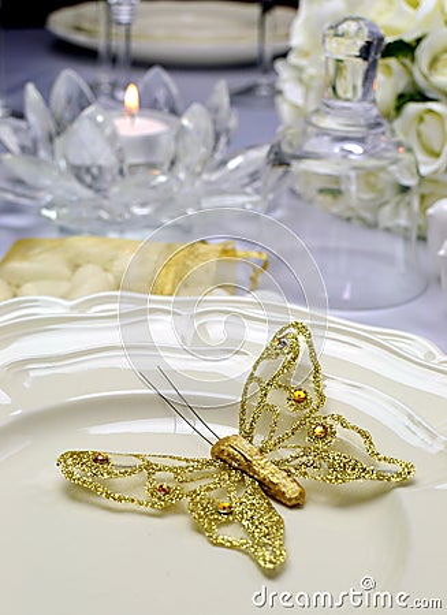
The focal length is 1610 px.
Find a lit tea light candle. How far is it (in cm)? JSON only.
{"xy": [145, 133], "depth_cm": 74.5}
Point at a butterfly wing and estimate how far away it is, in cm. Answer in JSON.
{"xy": [189, 484], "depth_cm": 50.3}
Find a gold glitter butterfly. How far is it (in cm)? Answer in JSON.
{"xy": [249, 457], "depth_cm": 49.8}
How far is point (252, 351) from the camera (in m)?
0.542
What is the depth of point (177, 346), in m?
0.547
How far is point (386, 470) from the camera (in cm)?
49.5
